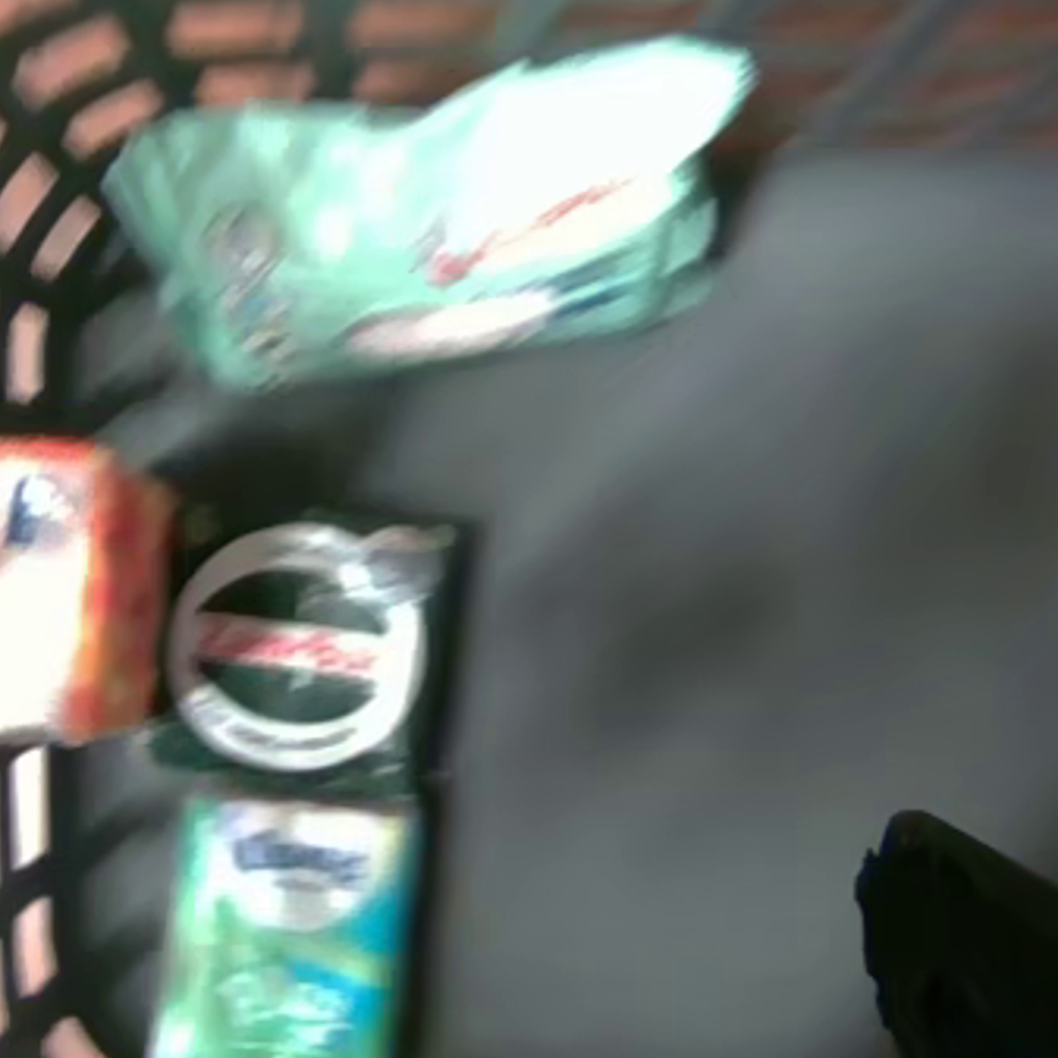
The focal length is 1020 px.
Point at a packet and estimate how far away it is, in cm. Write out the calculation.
Location: (58, 607)
Opposite edges: (44, 735), (68, 440)
Apparent size = sqrt((68 - 44)**2 + (735 - 440)**2) = 296 px
Real size ~ 5.2 cm
Distance = focal length * real size / apparent size = 1020 * 5.2 / 296 = 17.9 cm
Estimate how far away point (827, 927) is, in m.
0.247
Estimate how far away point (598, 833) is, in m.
0.248
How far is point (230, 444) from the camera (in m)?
0.249
